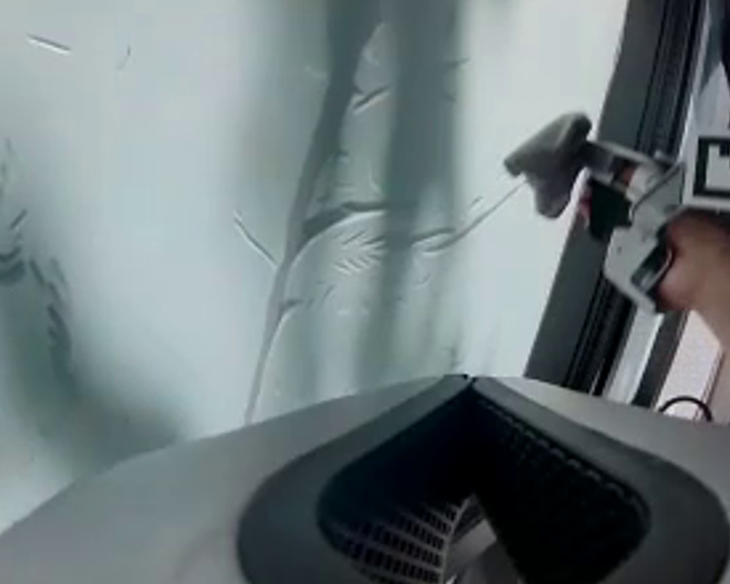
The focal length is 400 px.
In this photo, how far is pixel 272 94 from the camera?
0.574ft

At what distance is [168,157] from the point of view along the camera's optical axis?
0.16 meters

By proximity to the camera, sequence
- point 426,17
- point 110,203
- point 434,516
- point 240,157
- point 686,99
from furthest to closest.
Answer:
point 686,99, point 426,17, point 240,157, point 110,203, point 434,516

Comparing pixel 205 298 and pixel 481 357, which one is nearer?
pixel 205 298

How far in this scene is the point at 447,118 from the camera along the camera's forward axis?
25.4cm

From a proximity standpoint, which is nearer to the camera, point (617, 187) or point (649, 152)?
point (617, 187)

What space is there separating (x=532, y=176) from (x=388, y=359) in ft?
0.67

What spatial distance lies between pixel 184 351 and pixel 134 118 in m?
0.11

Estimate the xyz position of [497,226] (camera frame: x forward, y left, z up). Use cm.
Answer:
(34.7, -11.9, 5.6)

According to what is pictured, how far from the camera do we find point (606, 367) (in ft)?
1.53

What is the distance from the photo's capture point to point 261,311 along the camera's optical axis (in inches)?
8.79

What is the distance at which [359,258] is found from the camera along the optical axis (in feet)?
0.83

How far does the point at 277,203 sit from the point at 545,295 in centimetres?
39.2

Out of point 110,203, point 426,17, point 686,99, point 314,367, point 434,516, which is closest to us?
point 434,516

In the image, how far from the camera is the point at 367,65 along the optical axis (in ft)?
0.65

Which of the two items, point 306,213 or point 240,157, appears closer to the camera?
point 240,157

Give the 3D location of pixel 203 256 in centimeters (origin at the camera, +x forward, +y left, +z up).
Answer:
(18.9, 7.6, 1.4)

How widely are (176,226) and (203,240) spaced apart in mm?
14

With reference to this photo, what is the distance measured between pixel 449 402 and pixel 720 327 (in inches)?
10.77

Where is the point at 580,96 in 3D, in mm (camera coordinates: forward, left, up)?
(373, -242, 216)

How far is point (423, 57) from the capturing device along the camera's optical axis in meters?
0.22

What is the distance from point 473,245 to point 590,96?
0.883 feet

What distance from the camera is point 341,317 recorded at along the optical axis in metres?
0.26
